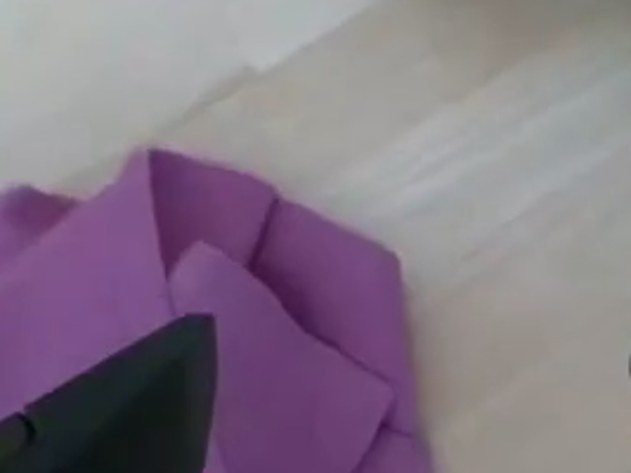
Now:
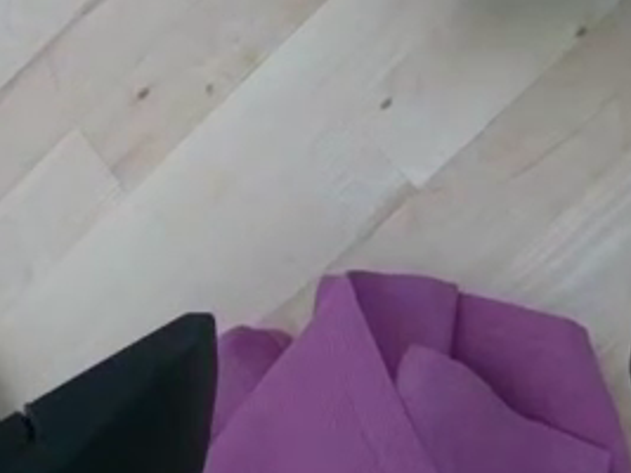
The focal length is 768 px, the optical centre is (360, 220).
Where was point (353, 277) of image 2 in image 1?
[153, 157]
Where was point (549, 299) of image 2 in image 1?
[373, 220]
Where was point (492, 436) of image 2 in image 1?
[271, 353]
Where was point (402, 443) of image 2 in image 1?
hidden
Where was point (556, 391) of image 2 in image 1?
[354, 317]
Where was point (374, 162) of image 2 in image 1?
[218, 33]
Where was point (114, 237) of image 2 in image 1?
out of view
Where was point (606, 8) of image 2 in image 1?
out of view
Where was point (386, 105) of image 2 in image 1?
out of view
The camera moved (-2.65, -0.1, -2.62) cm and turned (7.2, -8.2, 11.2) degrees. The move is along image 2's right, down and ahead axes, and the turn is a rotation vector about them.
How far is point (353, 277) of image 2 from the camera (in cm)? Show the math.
In image 1: (153, 157)
Lens distortion: small
With the camera's turn undone = (153, 157) rotated by (-7.2, 8.2, -11.2) degrees = (268, 283)
Parallax in x = 268 - 353 = -85 px
Pixels from centre = 268 - 360 = -92 px
Depth = (focal length * move right - pixels from centre * move ahead) / parallax = (768 * (-2.65) - (-92) * (-2.62)) / (-85) = (-2035.2 - 241.04) / (-85) = -2276.24 / (-85) = 26.8 cm
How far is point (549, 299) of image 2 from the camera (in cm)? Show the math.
In image 1: (373, 220)
Lens distortion: small
With the camera's turn undone = (373, 220) rotated by (-7.2, 8.2, -11.2) degrees = (493, 304)
Parallax in x = 493 - 549 = -56 px
Pixels from centre = 493 - 360 = 133 px
Depth = (focal length * move right - pixels from centre * move ahead) / parallax = (768 * (-2.65) - 133 * (-2.62)) / (-56) = (-2035.2 - (-348.46)) / (-56) = -1686.74 / (-56) = 30.1 cm
